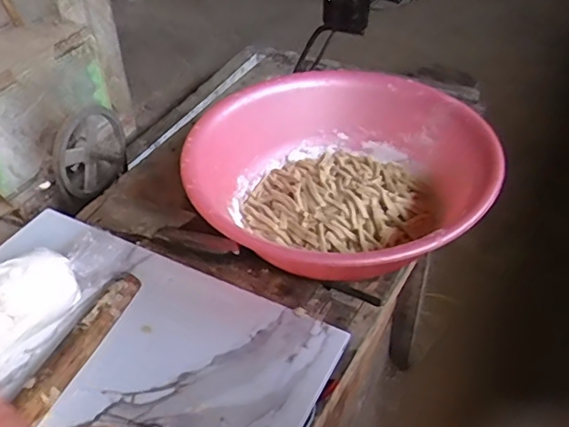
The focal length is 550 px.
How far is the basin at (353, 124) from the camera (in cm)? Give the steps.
Edges: (179, 170), (506, 170)
Real size: about 45.3 cm
Apparent size = 506 - 179 = 327 px
Distance = focal length * real size / apparent size = 550 * 45.3 / 327 = 76.2 cm
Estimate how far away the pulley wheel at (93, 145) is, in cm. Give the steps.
Edges: (89, 105), (89, 199)
Real size: about 20.0 cm
Apparent size = 199 - 105 = 94 px
Distance = focal length * real size / apparent size = 550 * 20.0 / 94 = 117.0 cm
